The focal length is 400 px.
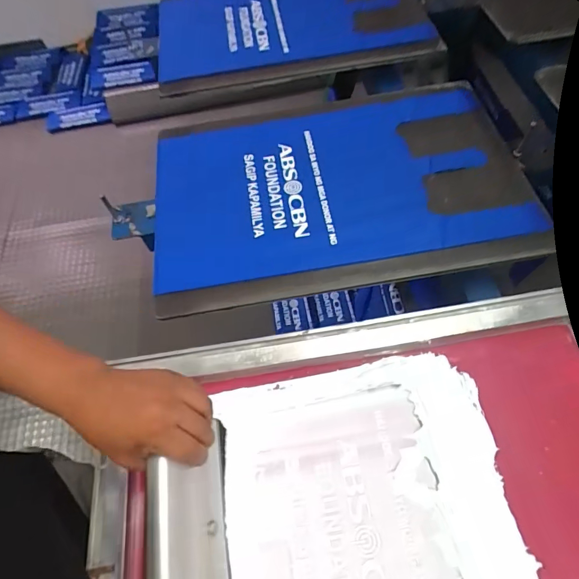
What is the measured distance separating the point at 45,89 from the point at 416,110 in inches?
94.34

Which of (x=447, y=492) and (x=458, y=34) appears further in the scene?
(x=458, y=34)

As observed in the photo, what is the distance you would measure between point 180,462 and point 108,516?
14.9 cm

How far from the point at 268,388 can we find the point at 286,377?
0.03m

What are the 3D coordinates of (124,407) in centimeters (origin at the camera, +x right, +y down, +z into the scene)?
(-14.2, 10.2, 34.1)

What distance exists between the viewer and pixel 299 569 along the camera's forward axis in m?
0.41

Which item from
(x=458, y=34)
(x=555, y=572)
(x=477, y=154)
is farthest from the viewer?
(x=458, y=34)

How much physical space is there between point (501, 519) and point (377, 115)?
625mm

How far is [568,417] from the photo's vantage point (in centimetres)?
44.4

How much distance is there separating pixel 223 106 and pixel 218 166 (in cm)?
150.6

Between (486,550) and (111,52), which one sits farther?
(111,52)

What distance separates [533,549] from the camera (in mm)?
402

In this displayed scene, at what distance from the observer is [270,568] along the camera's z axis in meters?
0.41

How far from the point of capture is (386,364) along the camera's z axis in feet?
1.64

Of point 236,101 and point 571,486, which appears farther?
point 236,101

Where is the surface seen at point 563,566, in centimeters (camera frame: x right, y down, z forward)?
(27.1, 27.3, 39.2)

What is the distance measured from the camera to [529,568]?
1.295 ft

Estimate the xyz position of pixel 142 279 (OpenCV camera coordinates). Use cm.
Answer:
(-58.8, -4.1, 158.0)

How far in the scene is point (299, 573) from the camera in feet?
1.33

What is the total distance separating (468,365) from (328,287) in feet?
0.68

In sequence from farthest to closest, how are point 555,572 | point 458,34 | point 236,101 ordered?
point 236,101, point 458,34, point 555,572

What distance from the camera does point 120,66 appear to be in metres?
2.02

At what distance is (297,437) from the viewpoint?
47.2 centimetres
